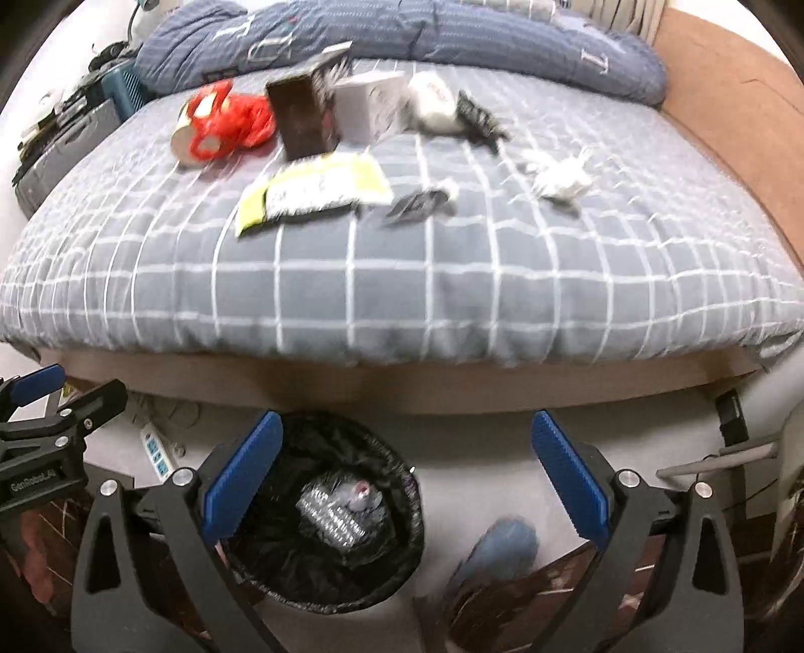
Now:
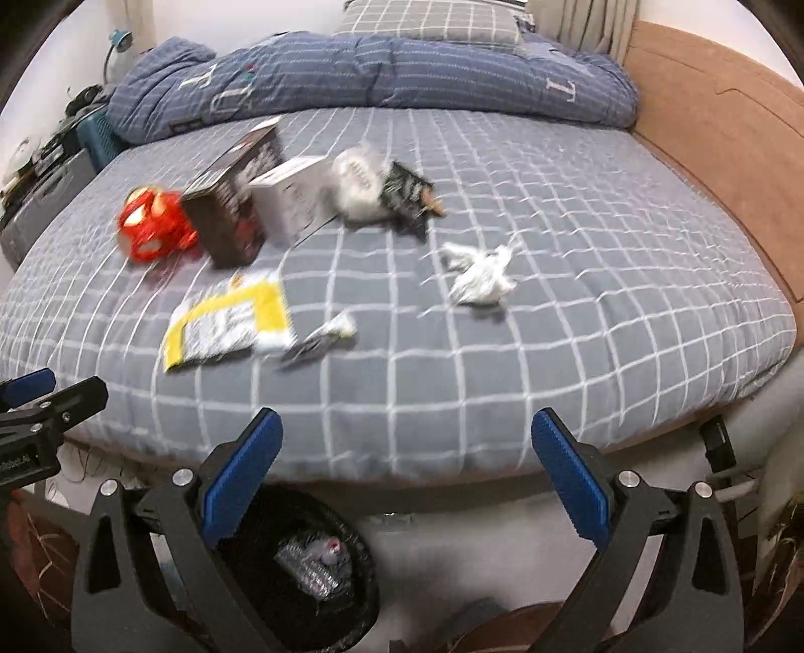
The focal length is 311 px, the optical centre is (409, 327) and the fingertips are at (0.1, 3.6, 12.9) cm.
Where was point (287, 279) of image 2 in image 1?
[378, 159]
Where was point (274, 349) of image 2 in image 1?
[379, 205]
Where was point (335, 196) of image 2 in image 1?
[414, 105]
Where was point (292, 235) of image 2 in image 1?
[373, 134]
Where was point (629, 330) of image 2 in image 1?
[678, 246]
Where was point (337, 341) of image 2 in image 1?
[439, 207]
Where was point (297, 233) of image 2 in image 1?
[377, 133]
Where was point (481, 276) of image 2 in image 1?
[559, 175]
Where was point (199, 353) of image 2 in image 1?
[287, 210]
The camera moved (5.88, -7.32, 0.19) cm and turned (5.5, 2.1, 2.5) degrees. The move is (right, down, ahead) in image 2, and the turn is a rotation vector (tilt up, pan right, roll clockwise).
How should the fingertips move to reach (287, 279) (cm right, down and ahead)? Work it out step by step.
In image 1: (378, 159)
Lens distortion: too large to triangulate
Estimated depth ~ 24.2 cm
Right of the camera ~ -10.1 cm
Down from the camera ~ -4.1 cm
Offset = (right, down, depth) - fingertips = (-10.1, -4.1, 24.2) - (0.1, 3.6, 12.9) = (-10.2, -7.7, 11.3) cm
Between the fingers? no
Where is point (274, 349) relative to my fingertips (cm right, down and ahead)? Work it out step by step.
In image 1: (379, 205)
Lens distortion: small
Corrected for the turn = (379, 205) rotated by (-5.5, -2.1, -2.5) degrees = (364, 239)
Parallax in y = 239 - 349 = -110 px
Pixels from centre = 239 - 327 = -88 px
Depth = (focal length * move down - pixels from centre * move ahead) / parallax = (311 * (-7.32) - (-88) * 0.19) / (-110) = (-2276.52 - (-16.72)) / (-110) = -2259.8 / (-110) = 20.5 cm
Right of the camera ~ -9.5 cm
Down from the camera ~ 1.5 cm
Offset = (right, down, depth) - fingertips = (-9.5, 1.5, 20.5) - (0.1, 3.6, 12.9) = (-9.6, -2.1, 7.6) cm
Between the fingers? no
